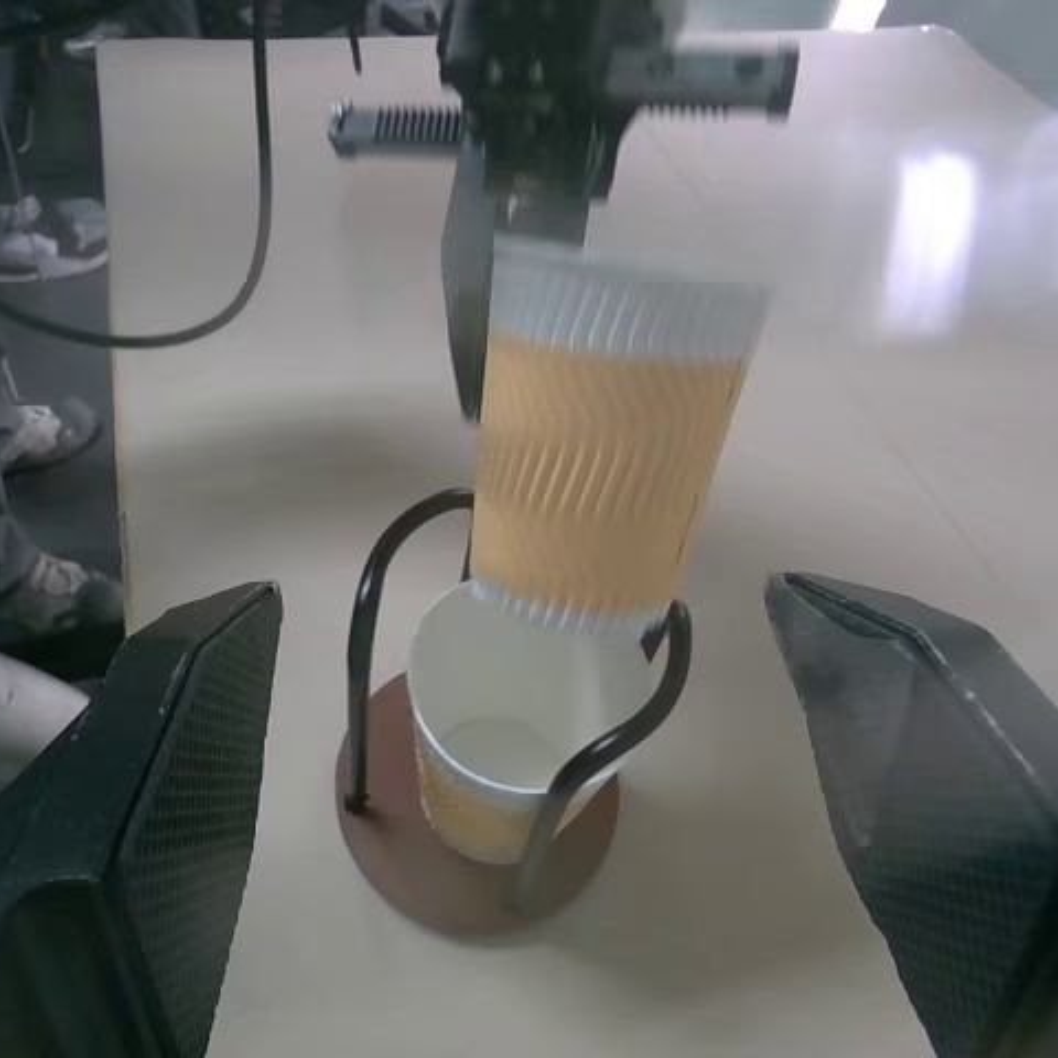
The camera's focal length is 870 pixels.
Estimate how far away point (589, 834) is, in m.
0.312
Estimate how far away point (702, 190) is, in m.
0.583
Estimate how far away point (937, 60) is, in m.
0.773
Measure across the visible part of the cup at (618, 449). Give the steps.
Physical size ≈ 5.1 cm
Edge pixels: (481, 421), (712, 468)
Size in the image = √((712 − 481)² + (468 − 421)²) = 236 px
